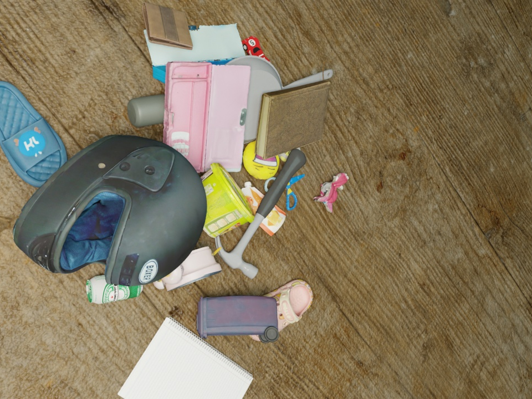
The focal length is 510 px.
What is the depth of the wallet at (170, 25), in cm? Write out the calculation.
Opposite edges: (145, 25), (188, 25)
Actual size ≈ 9.1 cm
Apparent size = 188 − 145 = 43 px
Depth = focal length × actual size ÷ apparent size = 510 × 9.1 ÷ 43 = 107.9 cm
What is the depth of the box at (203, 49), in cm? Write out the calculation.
Opposite edges: (150, 57), (241, 38)
Actual size ≈ 20.6 cm
Apparent size = √((241 − 150)² + (57 − 38)²) = 93 px
Depth = focal length × actual size ÷ apparent size = 510 × 20.6 ÷ 93 = 113.0 cm
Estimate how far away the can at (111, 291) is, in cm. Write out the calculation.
Opposite edges: (86, 295), (142, 286)
Actual size ≈ 10.9 cm
Apparent size = √((142 − 86)² + (295 − 286)²) = 57 px
Depth = focal length × actual size ÷ apparent size = 510 × 10.9 ÷ 57 = 97.5 cm
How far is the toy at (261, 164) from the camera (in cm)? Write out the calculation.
Opposite edges: (243, 150), (276, 173)
Actual size ≈ 9.2 cm
Apparent size = √((276 − 243)² + (173 − 150)²) = 40 px
Depth = focal length × actual size ÷ apparent size = 510 × 9.2 ÷ 40 = 117.3 cm
